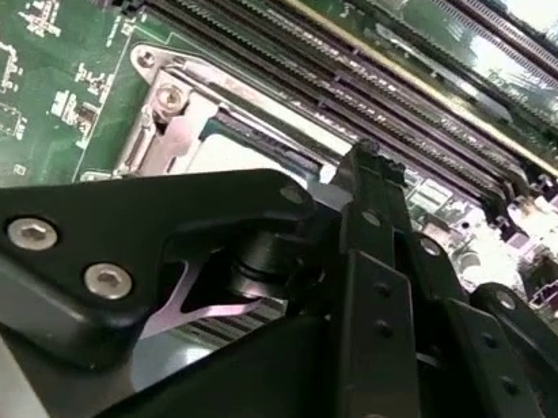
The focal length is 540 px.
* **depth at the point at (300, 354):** 7.9 cm
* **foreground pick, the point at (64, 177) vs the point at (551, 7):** the point at (551, 7)
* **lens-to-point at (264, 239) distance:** 10.6 cm
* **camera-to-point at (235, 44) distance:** 16.3 cm
